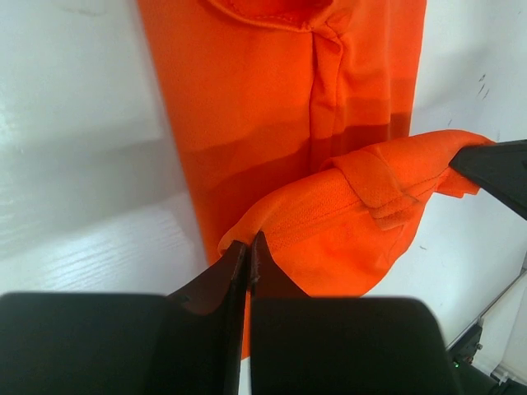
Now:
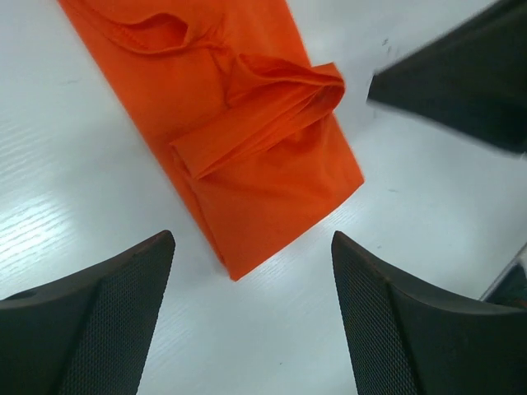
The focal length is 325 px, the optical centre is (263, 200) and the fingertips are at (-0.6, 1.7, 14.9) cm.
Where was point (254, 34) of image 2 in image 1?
[381, 37]
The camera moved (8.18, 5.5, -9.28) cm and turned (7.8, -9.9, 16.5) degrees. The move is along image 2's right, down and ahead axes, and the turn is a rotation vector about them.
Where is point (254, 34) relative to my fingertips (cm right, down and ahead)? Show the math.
Same point in image 1: (381, 37)
Lens distortion: small
Corrected for the turn = (381, 37) rotated by (-7.8, 9.9, -16.5) degrees = (392, 46)
Disparity in x = 392 - 254 = 138 px
Pixels from centre = 392 - 263 = 129 px
Depth = (focal length * move right - pixels from centre * move ahead) / disparity = (325 * 8.18 - 129 * (-9.28)) / 138 = (2658.5 - (-1197.12)) / 138 = 3855.62 / 138 = 27.9 cm
Right of the camera ~ -0.8 cm
Down from the camera ~ -14.4 cm
From the fingertips = (right, down, depth) - fingertips = (-0.8, -14.4, 27.9) - (-0.6, 1.7, 14.9) = (-0.2, -16.1, 13.0) cm
Is that point where the fingertips would close? no
